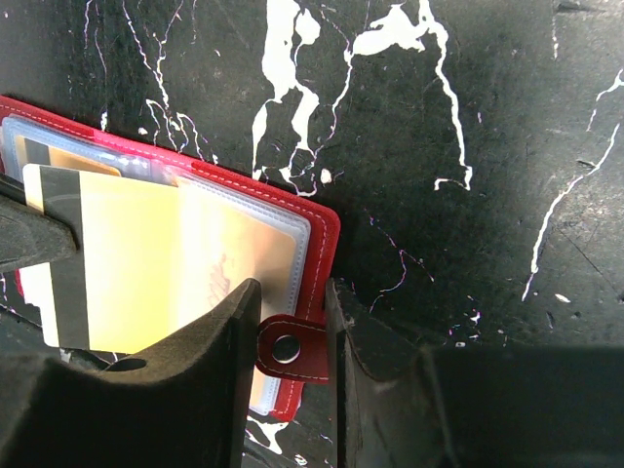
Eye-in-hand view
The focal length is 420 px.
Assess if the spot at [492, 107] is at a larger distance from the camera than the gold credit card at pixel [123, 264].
no
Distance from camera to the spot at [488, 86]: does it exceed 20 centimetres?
no
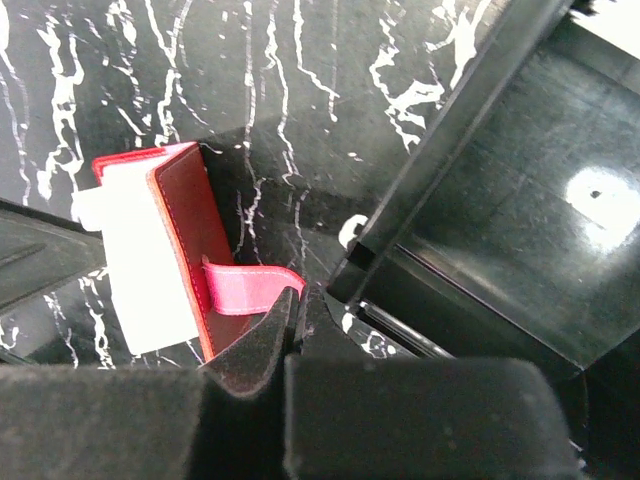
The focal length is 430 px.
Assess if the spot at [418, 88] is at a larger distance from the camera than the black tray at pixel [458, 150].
yes
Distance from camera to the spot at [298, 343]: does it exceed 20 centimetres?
no
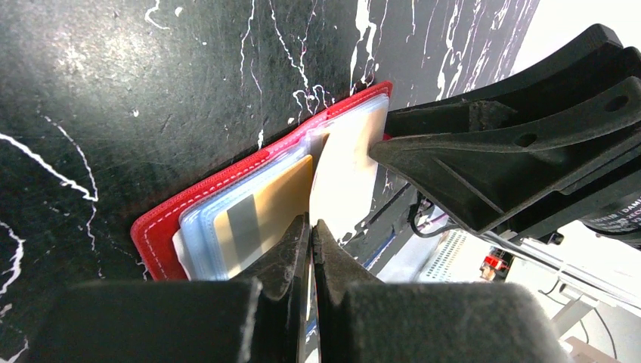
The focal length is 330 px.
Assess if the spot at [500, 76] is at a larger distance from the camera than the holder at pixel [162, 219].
yes
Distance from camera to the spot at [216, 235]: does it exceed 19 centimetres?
no
